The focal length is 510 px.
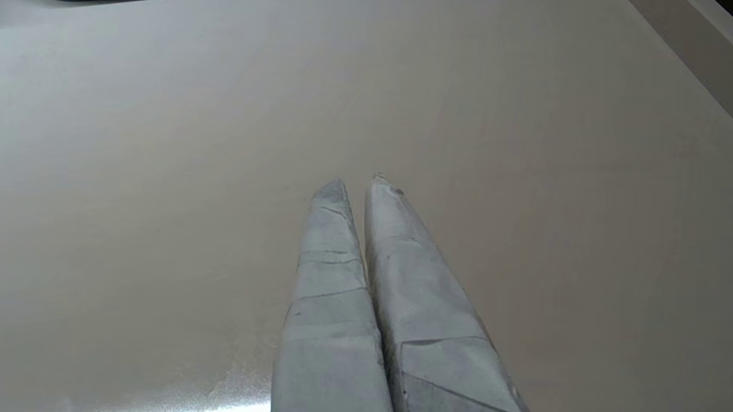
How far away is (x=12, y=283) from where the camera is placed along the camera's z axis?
0.21 meters

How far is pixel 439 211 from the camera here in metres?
0.25

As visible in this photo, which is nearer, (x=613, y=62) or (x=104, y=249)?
(x=104, y=249)

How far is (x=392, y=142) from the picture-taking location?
276 mm

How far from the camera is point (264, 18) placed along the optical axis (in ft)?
1.17

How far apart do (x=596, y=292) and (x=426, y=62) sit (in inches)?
6.72

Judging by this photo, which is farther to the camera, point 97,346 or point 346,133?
point 346,133

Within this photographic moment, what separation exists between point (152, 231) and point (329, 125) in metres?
0.11

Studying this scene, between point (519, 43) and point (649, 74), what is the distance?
0.08 meters

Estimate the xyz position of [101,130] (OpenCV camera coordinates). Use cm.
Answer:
(-15.0, -4.3, 27.3)

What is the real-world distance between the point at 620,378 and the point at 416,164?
0.13 meters

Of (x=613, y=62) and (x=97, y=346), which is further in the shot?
(x=613, y=62)

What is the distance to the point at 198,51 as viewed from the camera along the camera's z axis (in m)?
0.32

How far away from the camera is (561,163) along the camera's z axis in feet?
0.88

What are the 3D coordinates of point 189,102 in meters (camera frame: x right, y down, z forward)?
(-0.104, -0.061, 0.290)

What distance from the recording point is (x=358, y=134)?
28.0 cm

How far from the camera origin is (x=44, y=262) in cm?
22.0

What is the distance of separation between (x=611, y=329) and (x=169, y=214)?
20.3 cm

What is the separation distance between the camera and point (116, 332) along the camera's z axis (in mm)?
198

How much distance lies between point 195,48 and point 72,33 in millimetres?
105

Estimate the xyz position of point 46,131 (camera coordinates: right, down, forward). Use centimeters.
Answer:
(-18.3, -4.3, 27.3)
